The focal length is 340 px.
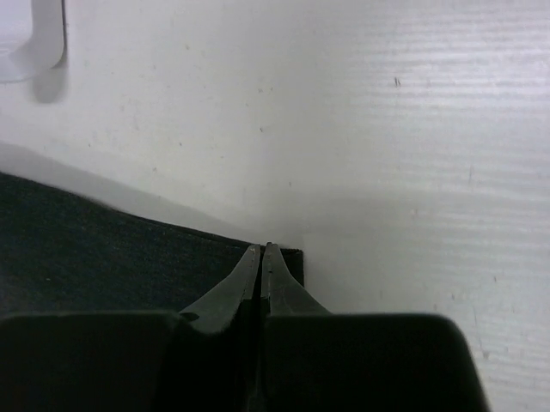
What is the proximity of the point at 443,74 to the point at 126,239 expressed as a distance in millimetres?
168

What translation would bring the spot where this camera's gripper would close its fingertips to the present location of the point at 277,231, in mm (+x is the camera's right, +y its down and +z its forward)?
(5, -9, 9)

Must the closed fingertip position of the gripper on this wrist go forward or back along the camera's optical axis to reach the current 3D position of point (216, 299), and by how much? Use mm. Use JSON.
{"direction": "back", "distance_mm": 62}

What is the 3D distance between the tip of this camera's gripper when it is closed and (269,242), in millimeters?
5

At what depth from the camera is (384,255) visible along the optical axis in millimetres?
142

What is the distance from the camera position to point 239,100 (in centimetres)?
15.6

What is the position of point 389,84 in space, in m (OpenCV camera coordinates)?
(0.045, -0.049, 0.134)

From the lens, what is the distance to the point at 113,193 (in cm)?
18.9

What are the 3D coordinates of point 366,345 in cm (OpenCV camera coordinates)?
(0.8, 1.3, 3.2)

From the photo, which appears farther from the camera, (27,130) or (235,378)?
(27,130)

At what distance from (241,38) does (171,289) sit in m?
0.127

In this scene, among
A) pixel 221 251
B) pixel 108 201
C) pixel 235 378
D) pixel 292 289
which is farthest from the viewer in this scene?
pixel 108 201

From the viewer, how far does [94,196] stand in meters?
0.194

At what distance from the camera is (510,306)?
12.8 cm

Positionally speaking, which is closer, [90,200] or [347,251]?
[347,251]

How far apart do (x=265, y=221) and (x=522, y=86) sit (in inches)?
4.42

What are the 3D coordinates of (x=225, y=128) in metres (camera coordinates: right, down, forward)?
(-0.024, -0.038, 0.160)

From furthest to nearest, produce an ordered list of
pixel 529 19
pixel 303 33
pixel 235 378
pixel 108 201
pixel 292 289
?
pixel 108 201
pixel 303 33
pixel 529 19
pixel 292 289
pixel 235 378

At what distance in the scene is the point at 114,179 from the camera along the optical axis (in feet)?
0.615

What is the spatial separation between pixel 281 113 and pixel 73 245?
14.2cm

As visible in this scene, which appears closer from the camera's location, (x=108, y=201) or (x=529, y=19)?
(x=529, y=19)

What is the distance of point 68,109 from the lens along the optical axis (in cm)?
19.3

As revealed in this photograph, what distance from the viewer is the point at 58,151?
19.9 centimetres

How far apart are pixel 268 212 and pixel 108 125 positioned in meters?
0.103

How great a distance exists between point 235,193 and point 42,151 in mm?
132

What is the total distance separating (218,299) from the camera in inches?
3.43

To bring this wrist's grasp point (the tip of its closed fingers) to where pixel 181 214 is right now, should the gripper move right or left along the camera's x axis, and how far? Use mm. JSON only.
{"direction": "left", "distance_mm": 44}
